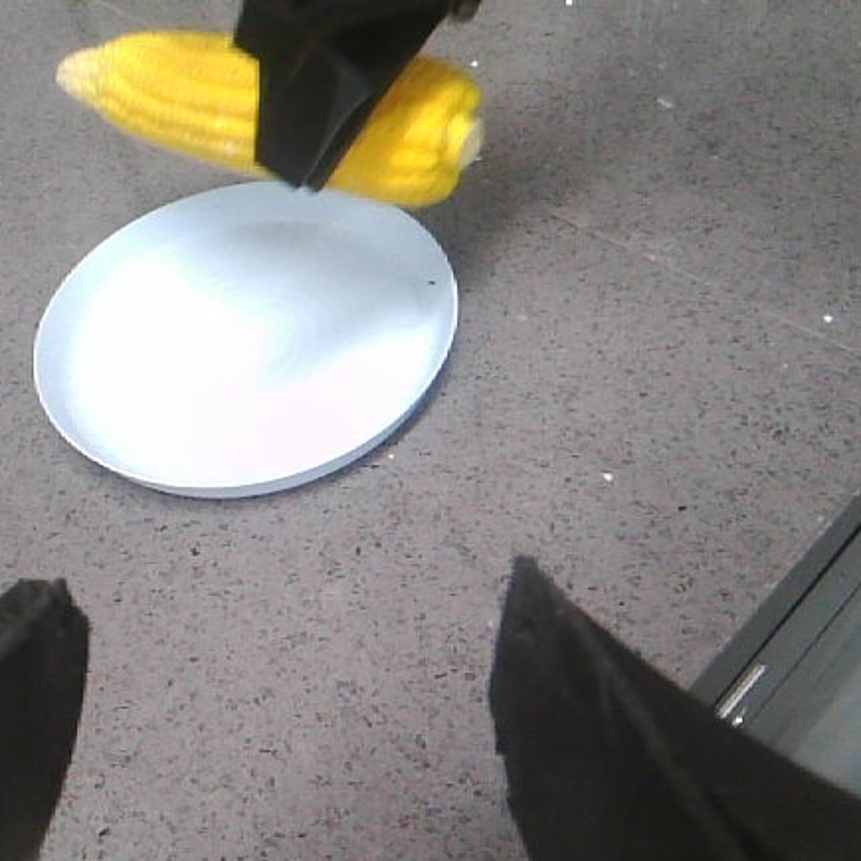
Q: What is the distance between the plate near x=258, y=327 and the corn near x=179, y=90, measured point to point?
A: 10.8 cm
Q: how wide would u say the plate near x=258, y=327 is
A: 17.9 cm
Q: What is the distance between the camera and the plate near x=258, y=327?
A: 43.1 cm
